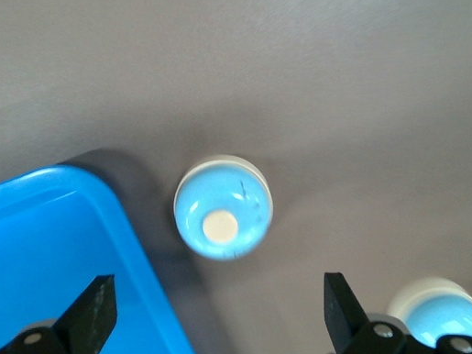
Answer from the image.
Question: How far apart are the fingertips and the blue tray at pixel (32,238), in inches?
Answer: Roughly 6.0 inches.

